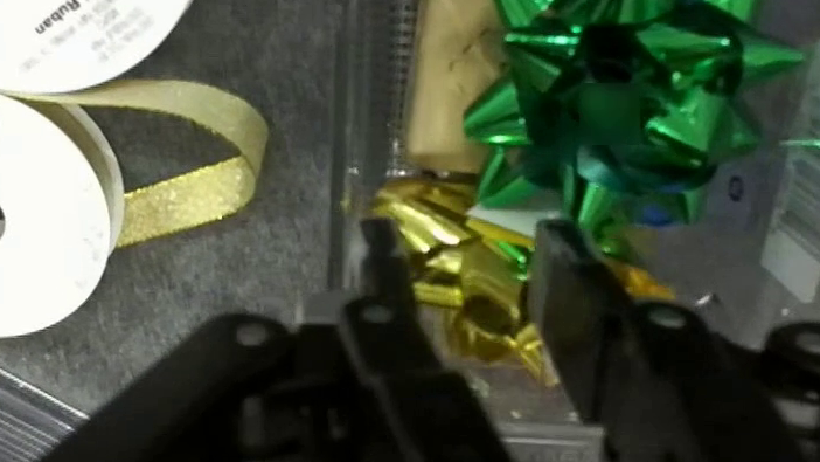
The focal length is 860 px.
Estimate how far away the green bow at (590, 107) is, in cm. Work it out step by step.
Real size ≈ 5.5 cm
Endpoints: (470, 107), (745, 107)
Apparent size = 745 - 470 = 275 px
Depth = focal length · real size / apparent size = 860 · 5.5 / 275 = 17.2 cm
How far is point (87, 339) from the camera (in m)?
0.293
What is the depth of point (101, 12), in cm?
22.6
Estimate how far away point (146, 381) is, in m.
0.108
